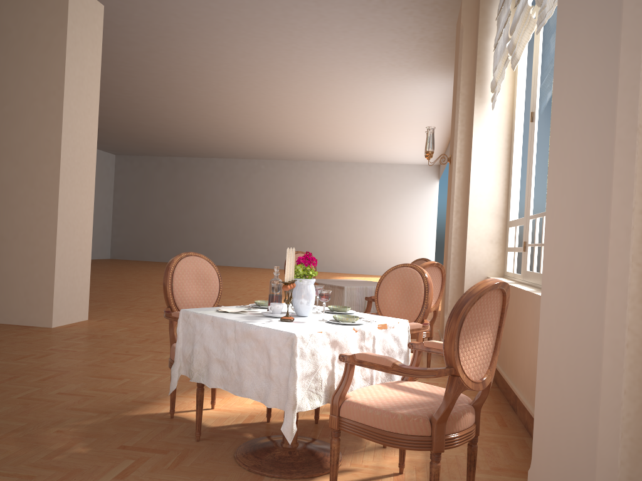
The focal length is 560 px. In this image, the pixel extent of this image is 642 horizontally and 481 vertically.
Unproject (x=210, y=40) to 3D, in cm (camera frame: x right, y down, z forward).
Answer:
(-166, -313, 839)

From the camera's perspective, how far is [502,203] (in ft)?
16.8

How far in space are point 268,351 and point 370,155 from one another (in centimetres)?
1642

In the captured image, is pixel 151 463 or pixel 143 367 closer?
pixel 151 463

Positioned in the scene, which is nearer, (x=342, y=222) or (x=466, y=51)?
(x=466, y=51)

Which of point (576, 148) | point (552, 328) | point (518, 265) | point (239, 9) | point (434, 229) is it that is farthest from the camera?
point (434, 229)

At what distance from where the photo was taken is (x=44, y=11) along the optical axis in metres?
5.77

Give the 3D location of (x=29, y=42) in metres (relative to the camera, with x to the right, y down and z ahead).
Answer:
(-3.05, -2.13, 5.80)

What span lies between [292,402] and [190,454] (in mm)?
829

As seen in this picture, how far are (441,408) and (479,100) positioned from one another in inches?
153

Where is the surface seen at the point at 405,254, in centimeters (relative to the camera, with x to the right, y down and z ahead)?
(301, 26, 1968)

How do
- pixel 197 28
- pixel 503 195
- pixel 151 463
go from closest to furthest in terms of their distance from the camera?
pixel 151 463 → pixel 503 195 → pixel 197 28

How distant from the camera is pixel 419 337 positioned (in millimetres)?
3199

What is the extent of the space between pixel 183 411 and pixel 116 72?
28.8ft

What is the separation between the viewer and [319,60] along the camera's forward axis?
9.05 m

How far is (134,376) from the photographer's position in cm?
397

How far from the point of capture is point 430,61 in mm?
8821

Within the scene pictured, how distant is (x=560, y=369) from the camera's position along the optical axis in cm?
140

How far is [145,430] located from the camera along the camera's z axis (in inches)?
114

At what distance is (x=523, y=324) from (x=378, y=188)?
16567 mm

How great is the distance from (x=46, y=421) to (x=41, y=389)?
2.17ft

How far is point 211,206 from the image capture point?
20782 millimetres
